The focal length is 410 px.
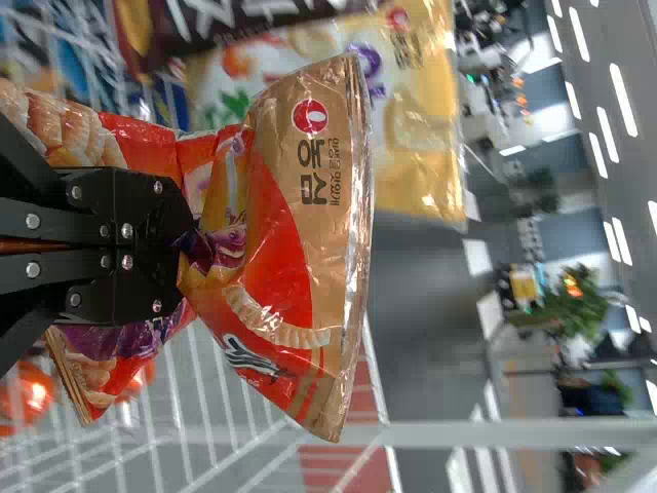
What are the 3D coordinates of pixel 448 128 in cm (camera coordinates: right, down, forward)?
(8.0, -8.0, 28.0)

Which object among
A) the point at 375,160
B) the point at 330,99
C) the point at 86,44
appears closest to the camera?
the point at 330,99

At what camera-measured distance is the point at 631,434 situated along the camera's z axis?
0.259 meters

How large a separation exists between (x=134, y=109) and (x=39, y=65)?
3.53 inches

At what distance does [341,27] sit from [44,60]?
0.273 metres

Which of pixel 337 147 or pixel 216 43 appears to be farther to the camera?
pixel 216 43

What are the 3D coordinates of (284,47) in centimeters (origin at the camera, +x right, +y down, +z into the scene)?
(-3.7, -15.2, 31.0)

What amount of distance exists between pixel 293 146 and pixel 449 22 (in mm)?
217

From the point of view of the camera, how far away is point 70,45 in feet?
1.180

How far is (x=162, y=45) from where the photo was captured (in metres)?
0.326

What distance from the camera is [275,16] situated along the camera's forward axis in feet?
1.081

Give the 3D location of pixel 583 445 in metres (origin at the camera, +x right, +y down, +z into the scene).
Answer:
(0.170, 0.137, 0.272)

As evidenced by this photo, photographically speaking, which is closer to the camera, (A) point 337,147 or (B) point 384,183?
(A) point 337,147

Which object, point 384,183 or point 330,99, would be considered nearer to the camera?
point 330,99

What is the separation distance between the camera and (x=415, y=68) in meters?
0.278

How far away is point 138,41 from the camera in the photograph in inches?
12.86

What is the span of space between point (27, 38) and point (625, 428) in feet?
1.838

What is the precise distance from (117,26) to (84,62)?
0.191 feet

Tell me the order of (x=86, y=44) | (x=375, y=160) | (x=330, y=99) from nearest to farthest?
1. (x=330, y=99)
2. (x=375, y=160)
3. (x=86, y=44)

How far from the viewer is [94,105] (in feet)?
1.219

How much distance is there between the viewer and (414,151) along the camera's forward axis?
28.0 centimetres

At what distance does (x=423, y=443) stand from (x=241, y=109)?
0.301 metres

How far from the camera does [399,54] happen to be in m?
0.280
